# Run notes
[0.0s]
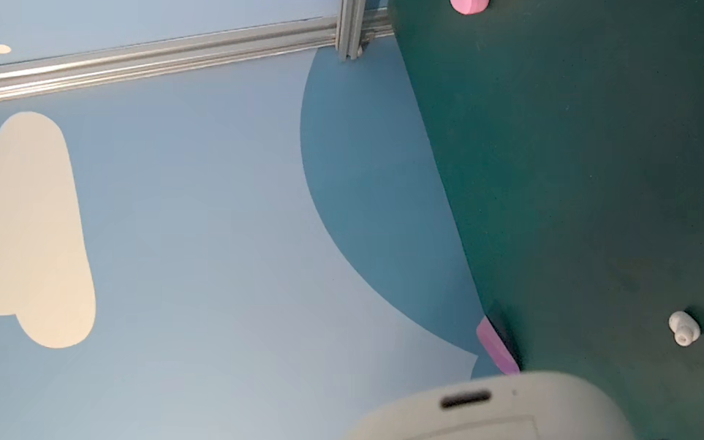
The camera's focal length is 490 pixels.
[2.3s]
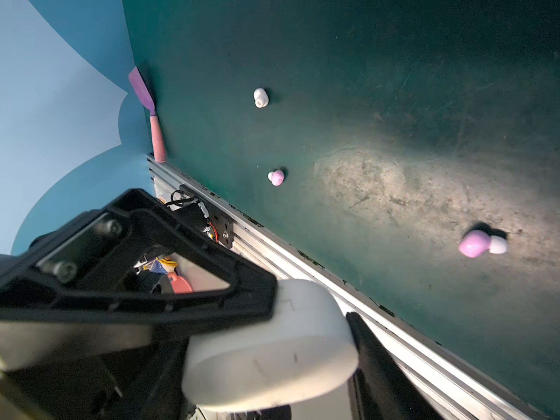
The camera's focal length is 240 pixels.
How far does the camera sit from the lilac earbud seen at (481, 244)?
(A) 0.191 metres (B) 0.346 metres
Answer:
(A)
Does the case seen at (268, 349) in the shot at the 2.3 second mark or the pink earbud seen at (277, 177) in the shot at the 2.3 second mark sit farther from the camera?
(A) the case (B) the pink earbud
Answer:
(B)
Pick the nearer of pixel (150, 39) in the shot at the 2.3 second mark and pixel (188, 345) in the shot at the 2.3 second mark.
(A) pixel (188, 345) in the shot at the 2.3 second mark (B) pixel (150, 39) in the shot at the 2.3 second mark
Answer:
(A)
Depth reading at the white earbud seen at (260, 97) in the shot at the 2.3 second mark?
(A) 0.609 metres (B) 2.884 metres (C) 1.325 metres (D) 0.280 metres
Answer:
(D)
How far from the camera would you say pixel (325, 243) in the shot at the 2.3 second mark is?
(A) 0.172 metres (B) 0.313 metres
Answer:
(B)
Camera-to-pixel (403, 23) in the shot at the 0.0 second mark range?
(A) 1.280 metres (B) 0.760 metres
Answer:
(B)
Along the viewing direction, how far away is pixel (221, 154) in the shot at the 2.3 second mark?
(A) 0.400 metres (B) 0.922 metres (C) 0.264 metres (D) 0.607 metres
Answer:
(A)
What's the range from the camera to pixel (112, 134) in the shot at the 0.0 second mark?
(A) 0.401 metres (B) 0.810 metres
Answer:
(B)
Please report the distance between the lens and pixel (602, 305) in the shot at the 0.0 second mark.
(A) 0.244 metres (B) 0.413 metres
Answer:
(B)
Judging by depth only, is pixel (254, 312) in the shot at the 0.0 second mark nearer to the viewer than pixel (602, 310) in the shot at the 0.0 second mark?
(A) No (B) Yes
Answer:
(A)
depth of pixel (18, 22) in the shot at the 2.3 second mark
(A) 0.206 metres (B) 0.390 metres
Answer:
(B)
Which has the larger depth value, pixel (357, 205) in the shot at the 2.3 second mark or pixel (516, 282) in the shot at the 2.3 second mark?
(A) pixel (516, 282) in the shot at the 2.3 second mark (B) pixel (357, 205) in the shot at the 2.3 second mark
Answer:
(B)
